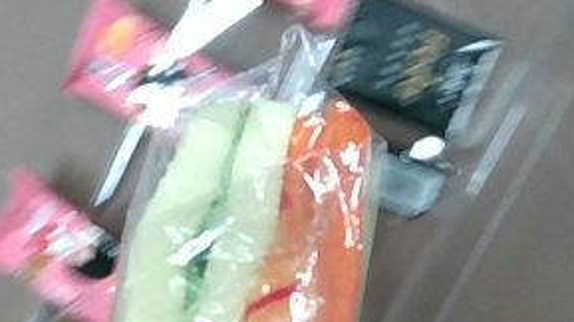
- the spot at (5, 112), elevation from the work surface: 0.000 m
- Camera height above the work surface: 0.490 m
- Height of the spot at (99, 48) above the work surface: 0.062 m
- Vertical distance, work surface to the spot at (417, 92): 0.116 m
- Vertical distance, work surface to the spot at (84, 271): 0.062 m
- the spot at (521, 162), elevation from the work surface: 0.000 m
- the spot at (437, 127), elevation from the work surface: 0.114 m
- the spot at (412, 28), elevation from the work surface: 0.116 m
